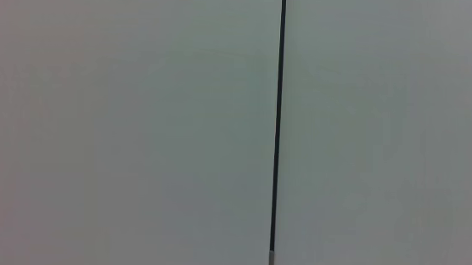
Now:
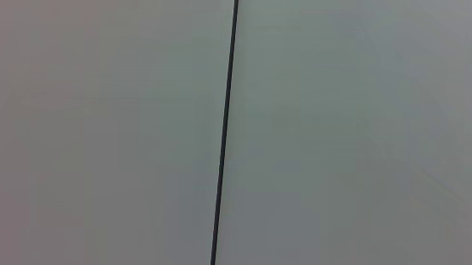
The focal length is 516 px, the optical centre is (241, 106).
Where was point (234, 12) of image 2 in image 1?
out of view
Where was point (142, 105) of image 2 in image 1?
[192, 56]
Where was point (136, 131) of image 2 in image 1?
[188, 83]
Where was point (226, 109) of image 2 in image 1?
[280, 57]
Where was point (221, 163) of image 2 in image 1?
[277, 114]
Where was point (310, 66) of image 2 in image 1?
[371, 6]
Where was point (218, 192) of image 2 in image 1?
[276, 144]
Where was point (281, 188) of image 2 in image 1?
[342, 139]
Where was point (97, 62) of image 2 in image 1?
[143, 12]
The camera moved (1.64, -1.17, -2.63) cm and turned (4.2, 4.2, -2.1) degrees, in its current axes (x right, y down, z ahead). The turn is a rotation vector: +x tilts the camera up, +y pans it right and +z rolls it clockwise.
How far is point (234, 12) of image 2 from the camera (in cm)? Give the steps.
Match in image 1: out of view, so can't triangulate
Depth ~ 48.2 cm
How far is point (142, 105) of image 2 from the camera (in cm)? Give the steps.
Match in image 1: (192, 56)
Lens distortion: small
Corrected for the turn = (192, 56) rotated by (-4.2, -4.2, 2.1) degrees = (155, 91)
Shift in y = 91 - 105 = -14 px
Pixels from centre = 91 - 106 = -15 px
Depth = (focal length * move down - pixels from centre * move ahead) / shift = (516 * (-1.17) - (-15) * (-2.63)) / (-14) = (-603.72 - 39.45) / (-14) = -643.17 / (-14) = 45.9 cm
